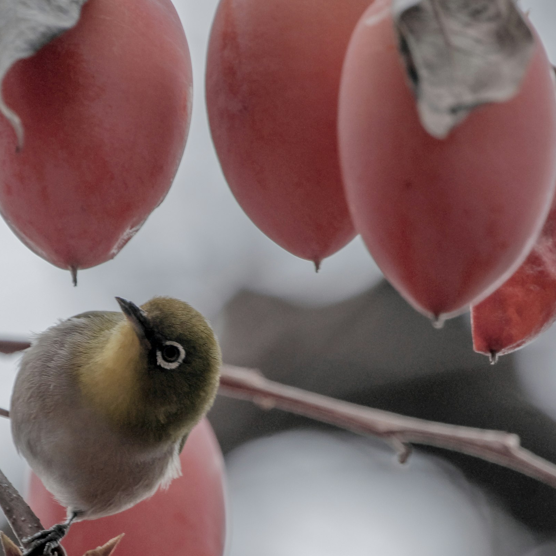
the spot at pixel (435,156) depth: 354 mm
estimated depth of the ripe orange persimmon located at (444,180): 355 mm
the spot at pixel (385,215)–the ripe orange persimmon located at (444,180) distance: 14 mm
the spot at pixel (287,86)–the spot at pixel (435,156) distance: 57 mm
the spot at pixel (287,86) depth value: 400 mm
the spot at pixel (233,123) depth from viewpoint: 406 mm
